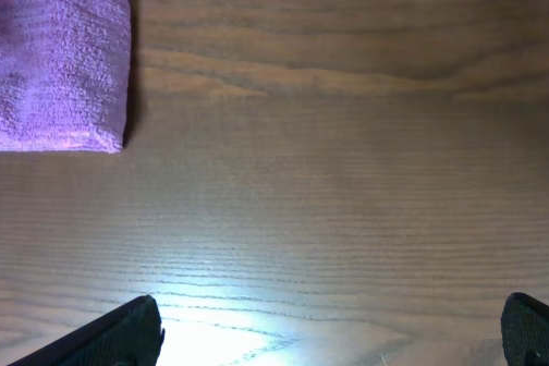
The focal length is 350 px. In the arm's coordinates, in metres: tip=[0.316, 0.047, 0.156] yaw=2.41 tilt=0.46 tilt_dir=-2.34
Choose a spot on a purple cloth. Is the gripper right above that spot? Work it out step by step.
Purple cloth: at (56, 43)
Going straight down, the gripper lands at: (321, 249)
Offset right in the picture ≈ -0.171 m
Offset up in the picture ≈ 0.135 m
Picture right, in the arm's axes = (cos(yaw), sin(yaw)) = (cos(2.41), sin(2.41)) = (-0.744, 0.668)
Picture up, in the arm's axes = (-sin(yaw), cos(yaw)) = (-0.668, -0.744)
Move = offset right · picture right + offset up · picture up = -0.171 · (-0.744, 0.668) + 0.135 · (-0.668, -0.744) = (0.037, -0.215) m
New position = tip + move = (0.316, 0.047) + (0.037, -0.215) = (0.353, -0.168) m
Length of the move = √(0.037² + (-0.215)²) = 0.218 m
Lined up (within 0.02 m)? 0.218 ≥ 0.02, so no
